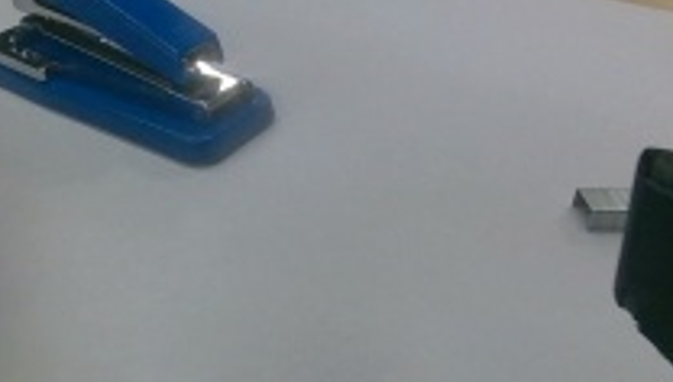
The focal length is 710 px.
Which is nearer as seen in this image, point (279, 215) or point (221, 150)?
point (279, 215)

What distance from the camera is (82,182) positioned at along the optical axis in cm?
23.9

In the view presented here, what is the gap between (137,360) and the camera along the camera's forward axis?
0.18 m

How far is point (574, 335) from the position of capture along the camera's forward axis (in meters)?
0.20

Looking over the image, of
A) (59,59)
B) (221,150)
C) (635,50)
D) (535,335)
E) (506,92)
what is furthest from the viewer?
(635,50)

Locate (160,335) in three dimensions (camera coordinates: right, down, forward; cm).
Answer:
(-4.8, 3.9, 19.0)

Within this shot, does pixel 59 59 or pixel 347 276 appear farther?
pixel 59 59

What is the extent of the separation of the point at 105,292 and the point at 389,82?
162mm

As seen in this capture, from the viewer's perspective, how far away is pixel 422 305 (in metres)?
0.21

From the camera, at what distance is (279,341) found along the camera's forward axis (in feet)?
0.63

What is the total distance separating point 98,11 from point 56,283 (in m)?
0.11

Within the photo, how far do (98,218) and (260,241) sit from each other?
2.15 inches

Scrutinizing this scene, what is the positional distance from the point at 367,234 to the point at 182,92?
8.8 centimetres

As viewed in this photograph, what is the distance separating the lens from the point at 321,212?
0.778ft

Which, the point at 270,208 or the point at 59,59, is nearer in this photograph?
the point at 270,208

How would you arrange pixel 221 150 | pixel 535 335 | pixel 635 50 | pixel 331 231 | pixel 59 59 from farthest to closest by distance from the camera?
1. pixel 635 50
2. pixel 59 59
3. pixel 221 150
4. pixel 331 231
5. pixel 535 335

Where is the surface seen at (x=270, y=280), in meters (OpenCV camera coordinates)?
(-0.020, 0.026, 0.210)

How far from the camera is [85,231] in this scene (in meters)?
0.22

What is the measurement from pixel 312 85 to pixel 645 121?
132 millimetres

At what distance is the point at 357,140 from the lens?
27.2 cm

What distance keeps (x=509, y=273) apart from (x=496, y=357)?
33 mm

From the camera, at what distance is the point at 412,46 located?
1.122 ft

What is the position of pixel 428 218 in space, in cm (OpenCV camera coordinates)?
(2.9, 0.8, 23.8)
